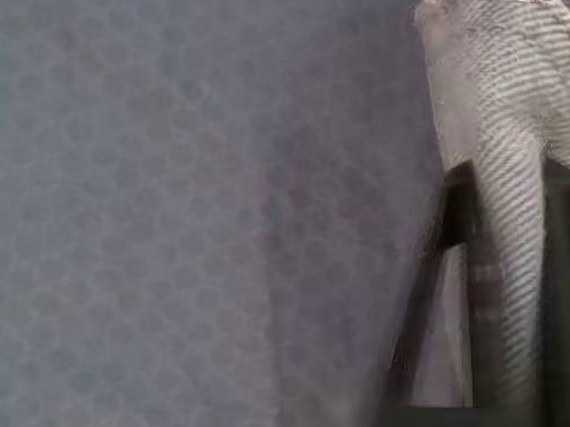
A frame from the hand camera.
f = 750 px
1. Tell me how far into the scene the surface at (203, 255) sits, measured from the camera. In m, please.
Close to 0.198 meters.
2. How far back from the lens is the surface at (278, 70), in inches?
About 7.8 inches.
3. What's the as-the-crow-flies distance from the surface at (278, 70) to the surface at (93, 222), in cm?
Approximately 6.0 centimeters.
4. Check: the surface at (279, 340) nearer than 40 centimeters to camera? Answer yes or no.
yes
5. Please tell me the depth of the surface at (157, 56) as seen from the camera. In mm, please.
It's roughly 202 millimeters from the lens.
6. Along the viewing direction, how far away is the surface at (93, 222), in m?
It's about 0.201 meters away.
